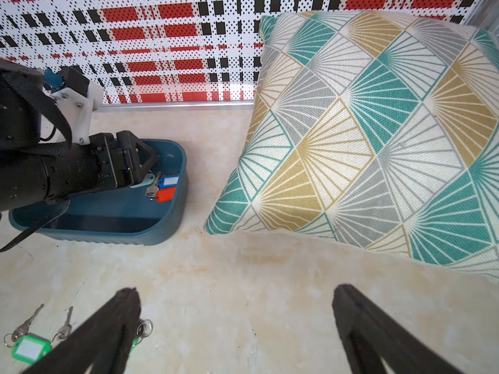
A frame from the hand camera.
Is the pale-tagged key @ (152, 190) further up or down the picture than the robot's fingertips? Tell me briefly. In the picture, the pale-tagged key @ (152, 190) appears further up.
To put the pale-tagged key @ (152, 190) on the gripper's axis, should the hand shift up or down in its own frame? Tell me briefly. Shift down.
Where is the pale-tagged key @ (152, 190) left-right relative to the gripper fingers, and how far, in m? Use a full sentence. The sideways correction needed to align the end effector with the pale-tagged key @ (152, 190) is 0.152 metres left.
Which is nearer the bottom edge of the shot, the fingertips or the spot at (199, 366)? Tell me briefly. The spot at (199, 366) is closer to the bottom edge than the fingertips.
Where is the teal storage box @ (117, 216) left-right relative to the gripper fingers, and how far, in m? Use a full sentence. The sideways correction needed to align the end effector with the teal storage box @ (117, 216) is 0.204 metres left.
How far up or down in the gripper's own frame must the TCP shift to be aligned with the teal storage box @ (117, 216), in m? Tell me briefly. It's 0.119 metres down in the gripper's frame.
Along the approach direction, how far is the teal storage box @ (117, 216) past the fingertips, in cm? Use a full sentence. Along the tool axis, the teal storage box @ (117, 216) sits beyond the tool tip by 23.5 centimetres.
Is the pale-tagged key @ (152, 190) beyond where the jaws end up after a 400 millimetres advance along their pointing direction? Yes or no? no
